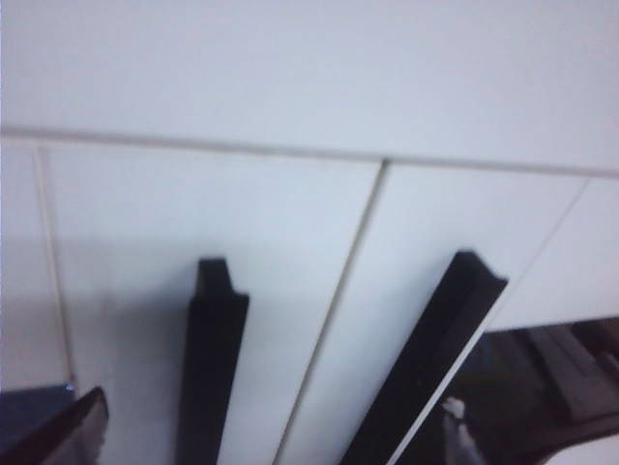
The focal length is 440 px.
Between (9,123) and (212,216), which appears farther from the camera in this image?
(212,216)

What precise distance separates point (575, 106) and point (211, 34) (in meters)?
0.089

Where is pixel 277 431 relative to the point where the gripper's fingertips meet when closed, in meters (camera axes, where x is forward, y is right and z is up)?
(0.067, -0.006, -0.035)

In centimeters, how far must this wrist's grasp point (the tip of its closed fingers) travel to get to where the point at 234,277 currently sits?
3.2

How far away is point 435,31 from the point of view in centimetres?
8.5

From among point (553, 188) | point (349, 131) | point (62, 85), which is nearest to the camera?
point (62, 85)

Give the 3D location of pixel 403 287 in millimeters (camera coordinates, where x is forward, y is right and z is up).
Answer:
(132, 26, -16)

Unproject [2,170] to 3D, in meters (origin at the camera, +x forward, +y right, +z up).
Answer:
(0.075, -0.054, 0.011)

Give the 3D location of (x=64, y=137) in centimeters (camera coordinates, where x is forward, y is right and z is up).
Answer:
(7.5, -4.3, 1.6)

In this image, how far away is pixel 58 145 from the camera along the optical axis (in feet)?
0.247

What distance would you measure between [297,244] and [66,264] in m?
0.050

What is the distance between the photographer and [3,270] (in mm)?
86

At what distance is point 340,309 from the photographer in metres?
0.129

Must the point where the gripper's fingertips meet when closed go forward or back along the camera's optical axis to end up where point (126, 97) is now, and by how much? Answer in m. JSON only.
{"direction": "back", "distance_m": 0.021}

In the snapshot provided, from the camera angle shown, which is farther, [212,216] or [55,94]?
[212,216]

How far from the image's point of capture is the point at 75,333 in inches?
4.01

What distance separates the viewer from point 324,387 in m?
0.153

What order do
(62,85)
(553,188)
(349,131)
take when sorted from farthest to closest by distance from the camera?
(553,188)
(349,131)
(62,85)

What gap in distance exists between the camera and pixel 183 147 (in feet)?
0.272

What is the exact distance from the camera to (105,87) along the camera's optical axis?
0.237ft

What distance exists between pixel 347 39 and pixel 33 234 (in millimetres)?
69

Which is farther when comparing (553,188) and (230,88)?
(553,188)

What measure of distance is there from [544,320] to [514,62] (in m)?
0.121

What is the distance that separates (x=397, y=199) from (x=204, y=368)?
0.062 metres

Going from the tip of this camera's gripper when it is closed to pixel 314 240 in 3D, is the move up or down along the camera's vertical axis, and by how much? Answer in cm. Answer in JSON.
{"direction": "up", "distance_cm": 3.6}

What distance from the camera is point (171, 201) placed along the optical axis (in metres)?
0.089

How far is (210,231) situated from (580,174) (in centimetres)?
10.5
